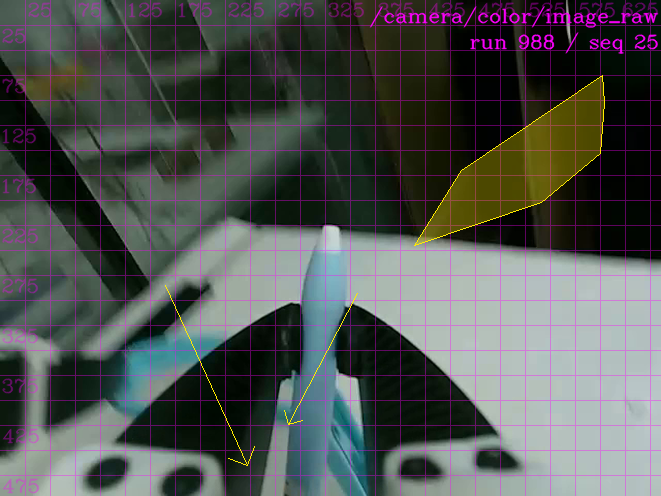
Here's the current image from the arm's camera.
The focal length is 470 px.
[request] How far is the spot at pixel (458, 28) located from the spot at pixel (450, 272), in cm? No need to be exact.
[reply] That's roughly 106cm.
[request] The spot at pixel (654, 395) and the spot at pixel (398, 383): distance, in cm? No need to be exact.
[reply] Just about 36cm.
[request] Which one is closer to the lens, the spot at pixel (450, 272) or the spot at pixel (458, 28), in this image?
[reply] The spot at pixel (450, 272), I think.
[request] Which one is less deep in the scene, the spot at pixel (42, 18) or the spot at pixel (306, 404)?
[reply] The spot at pixel (306, 404).
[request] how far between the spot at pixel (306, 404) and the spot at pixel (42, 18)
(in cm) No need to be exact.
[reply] 72cm
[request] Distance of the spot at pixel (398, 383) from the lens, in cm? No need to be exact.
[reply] 10cm.
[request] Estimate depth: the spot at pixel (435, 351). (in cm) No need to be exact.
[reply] I'd say 46cm.
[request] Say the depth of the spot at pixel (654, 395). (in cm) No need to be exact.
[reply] 36cm or so.
